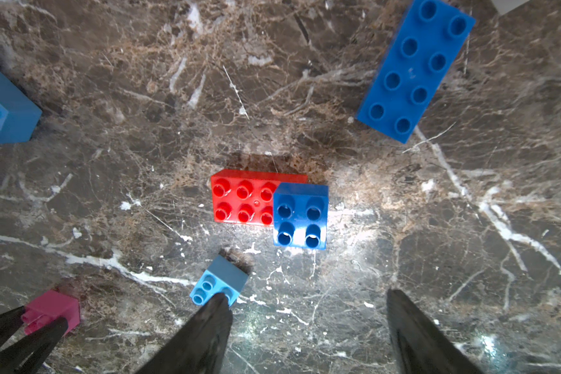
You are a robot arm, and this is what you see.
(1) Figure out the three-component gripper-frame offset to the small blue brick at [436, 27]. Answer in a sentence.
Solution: Measured from the fingertips in the gripper frame, the small blue brick at [436, 27] lies 64 millimetres right, 103 millimetres up and 68 millimetres forward.
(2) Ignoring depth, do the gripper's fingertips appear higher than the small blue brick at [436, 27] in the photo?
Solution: No.
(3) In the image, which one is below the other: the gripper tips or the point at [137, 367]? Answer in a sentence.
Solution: The point at [137, 367] appears below the gripper tips in the image.
